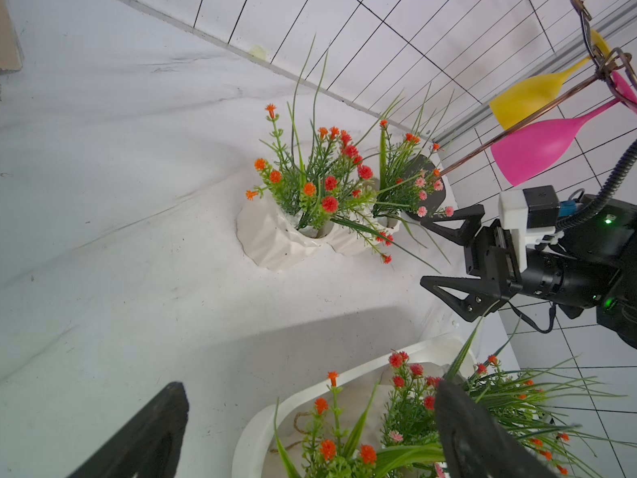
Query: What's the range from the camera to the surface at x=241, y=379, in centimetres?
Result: 24.9 cm
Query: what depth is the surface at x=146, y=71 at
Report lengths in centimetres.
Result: 29.4 cm
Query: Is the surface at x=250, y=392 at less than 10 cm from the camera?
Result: no
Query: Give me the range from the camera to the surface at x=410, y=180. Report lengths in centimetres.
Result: 30.4 cm
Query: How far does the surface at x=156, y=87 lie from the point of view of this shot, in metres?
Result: 0.295 m
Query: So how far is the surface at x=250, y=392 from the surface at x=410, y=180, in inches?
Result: 10.2 in
